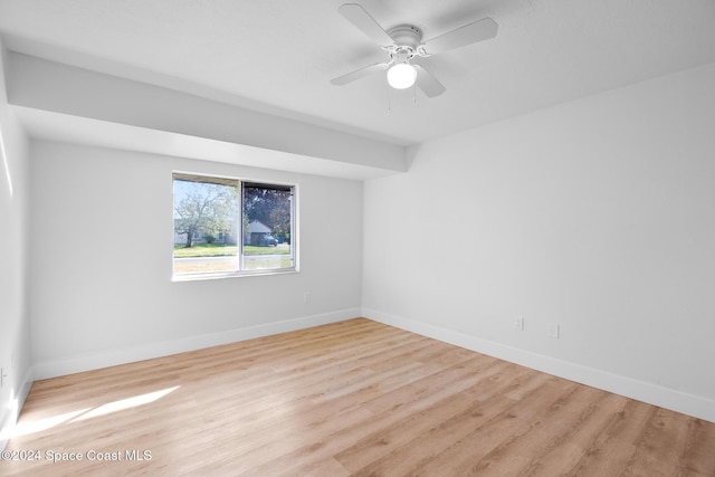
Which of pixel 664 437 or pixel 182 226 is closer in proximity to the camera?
pixel 664 437

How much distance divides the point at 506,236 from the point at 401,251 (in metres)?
1.47

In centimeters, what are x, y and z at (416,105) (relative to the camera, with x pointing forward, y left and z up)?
(304, -53, 121)

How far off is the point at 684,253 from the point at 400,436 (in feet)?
7.90

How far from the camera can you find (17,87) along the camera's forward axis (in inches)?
84.6

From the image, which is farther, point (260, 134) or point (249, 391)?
point (260, 134)

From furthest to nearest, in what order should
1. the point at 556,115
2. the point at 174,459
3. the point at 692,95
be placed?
the point at 556,115
the point at 692,95
the point at 174,459

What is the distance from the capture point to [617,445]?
6.61ft

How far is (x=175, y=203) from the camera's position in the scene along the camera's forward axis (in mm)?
3621

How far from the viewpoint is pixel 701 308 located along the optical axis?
2.35 m

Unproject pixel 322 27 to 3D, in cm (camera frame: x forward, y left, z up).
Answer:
(193, 20, 122)

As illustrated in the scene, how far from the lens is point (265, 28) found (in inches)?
76.5

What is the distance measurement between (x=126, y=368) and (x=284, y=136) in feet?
8.63

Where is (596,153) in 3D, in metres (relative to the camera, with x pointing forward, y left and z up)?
(2.82, -2.01, 0.72)

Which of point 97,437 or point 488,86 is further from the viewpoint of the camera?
point 488,86

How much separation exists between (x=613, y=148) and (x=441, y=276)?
81.6 inches

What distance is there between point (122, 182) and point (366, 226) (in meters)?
3.05

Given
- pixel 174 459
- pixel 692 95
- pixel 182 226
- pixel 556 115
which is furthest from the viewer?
pixel 182 226

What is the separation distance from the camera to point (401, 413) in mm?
2342

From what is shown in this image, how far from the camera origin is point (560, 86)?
8.74ft

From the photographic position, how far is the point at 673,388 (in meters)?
2.44

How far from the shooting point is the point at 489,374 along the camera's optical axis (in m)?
3.03

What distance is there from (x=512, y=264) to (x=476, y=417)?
5.34 ft
